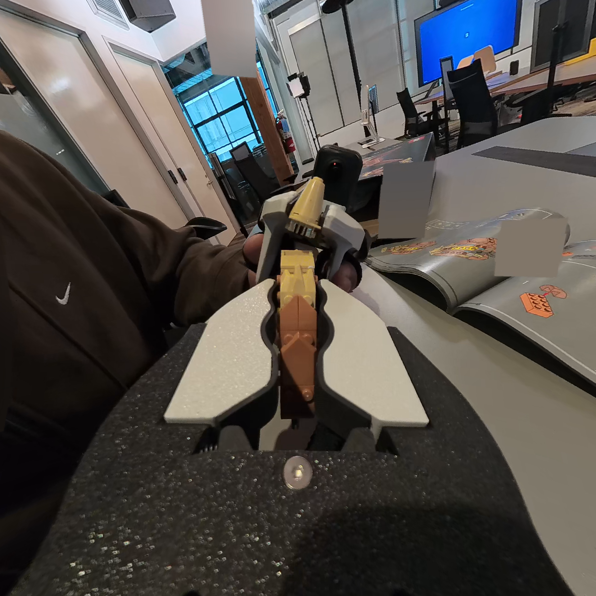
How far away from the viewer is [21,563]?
0.564 ft

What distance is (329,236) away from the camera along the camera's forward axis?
0.443 ft

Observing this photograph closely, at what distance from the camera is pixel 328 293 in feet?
0.375

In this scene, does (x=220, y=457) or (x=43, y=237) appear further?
(x=43, y=237)

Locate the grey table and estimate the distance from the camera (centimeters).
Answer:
[483,167], 47.3 centimeters

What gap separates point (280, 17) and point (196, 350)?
266.89 inches

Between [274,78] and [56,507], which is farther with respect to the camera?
[274,78]

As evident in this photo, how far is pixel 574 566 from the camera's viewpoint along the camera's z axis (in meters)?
0.098

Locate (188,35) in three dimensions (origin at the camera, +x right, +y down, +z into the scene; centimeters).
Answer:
(-140.6, -336.3, 320.4)

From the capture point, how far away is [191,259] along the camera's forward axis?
342 mm

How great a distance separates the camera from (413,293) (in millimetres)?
259

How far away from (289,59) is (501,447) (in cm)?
668.7

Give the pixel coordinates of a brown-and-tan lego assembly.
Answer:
[296,325]

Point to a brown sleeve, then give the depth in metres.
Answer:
(208, 273), 0.315 metres

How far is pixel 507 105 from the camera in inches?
97.26

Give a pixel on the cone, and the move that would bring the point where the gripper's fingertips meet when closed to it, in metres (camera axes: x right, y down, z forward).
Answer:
[308,200], offset (0.005, -0.037, -0.029)

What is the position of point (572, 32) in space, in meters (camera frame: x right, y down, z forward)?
(1.365, -1.321, 1.245)

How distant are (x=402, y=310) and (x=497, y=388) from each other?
0.101 metres

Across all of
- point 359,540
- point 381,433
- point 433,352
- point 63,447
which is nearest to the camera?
point 359,540

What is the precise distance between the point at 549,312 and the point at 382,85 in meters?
6.464

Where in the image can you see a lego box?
[396,158]

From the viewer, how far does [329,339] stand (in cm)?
9.0

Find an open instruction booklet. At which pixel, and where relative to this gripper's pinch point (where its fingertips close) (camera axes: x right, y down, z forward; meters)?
[483, 290], offset (0.161, 0.002, 0.072)
